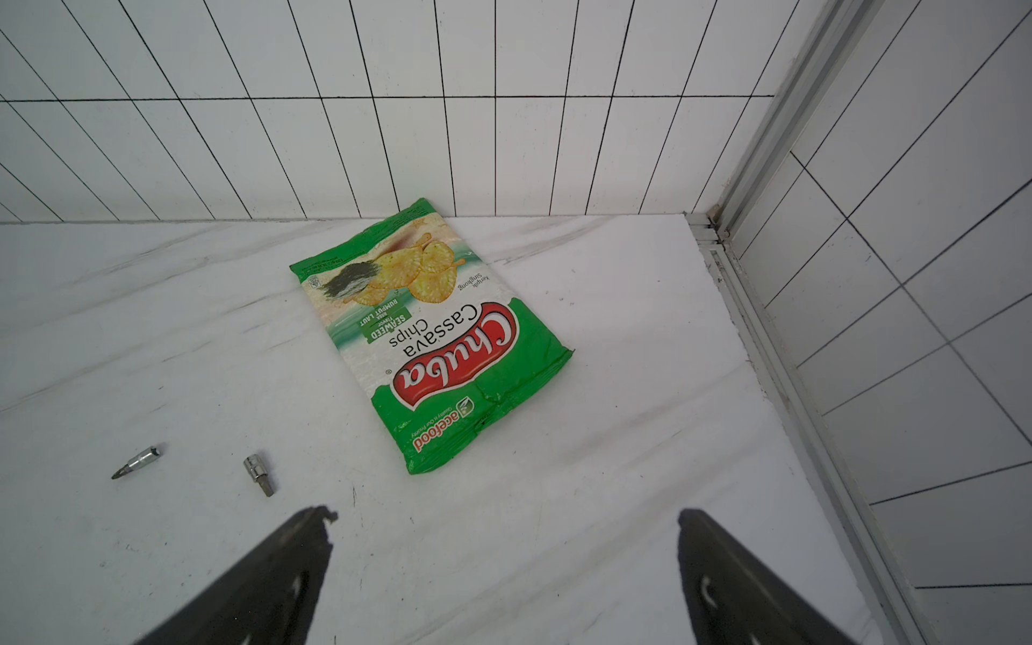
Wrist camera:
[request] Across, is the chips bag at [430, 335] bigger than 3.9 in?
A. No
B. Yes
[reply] B.
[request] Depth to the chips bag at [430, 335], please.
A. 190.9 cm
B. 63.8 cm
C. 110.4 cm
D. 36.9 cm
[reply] D.
